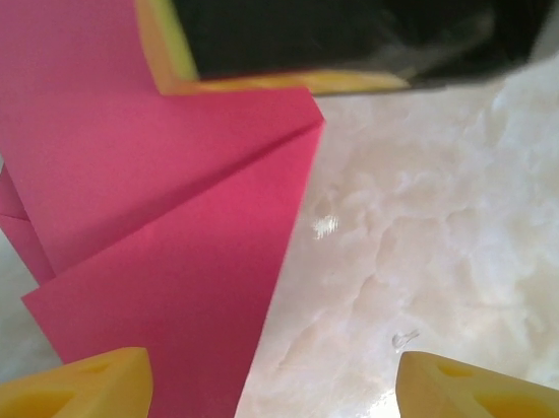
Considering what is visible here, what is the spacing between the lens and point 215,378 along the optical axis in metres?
0.10

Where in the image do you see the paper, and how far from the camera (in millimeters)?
(158, 231), 99 millimeters

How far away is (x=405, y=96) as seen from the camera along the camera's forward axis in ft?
0.70

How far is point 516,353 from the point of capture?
192 mm

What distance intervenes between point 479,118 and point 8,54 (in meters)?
0.22

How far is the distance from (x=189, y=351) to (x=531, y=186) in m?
0.21

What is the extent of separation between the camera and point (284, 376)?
0.15 m

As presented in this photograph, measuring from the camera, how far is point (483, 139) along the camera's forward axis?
22.3cm

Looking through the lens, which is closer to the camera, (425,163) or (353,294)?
(353,294)

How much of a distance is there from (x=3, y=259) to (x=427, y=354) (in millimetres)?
138

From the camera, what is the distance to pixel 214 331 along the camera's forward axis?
0.10 m

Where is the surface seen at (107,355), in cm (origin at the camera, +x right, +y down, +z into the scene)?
(-3.7, 3.1, 8.3)

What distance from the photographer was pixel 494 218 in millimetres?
211

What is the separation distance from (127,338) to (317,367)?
85mm

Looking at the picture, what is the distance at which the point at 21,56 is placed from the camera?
11.9 centimetres

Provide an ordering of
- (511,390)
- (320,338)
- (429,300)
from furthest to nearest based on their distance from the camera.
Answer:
(429,300) > (320,338) > (511,390)

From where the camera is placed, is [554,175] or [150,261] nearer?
[150,261]

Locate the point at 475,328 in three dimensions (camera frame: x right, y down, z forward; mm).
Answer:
(93, 57, 188)
